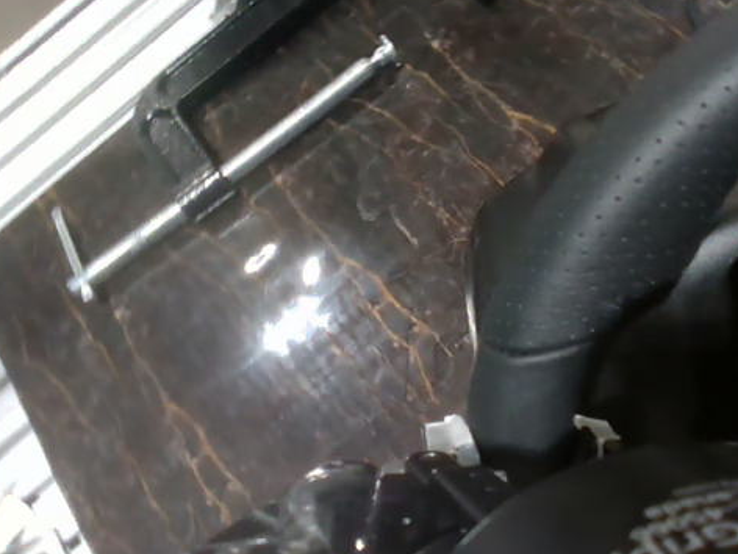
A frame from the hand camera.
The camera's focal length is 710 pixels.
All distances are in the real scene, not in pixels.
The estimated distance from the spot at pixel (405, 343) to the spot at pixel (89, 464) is 221 mm.
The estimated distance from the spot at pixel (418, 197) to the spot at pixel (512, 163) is 64 mm.
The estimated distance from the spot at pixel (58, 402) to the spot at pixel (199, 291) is 121 mm.
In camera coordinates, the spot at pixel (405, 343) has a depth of 429 mm.
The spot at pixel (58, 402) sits 490 mm from the camera.
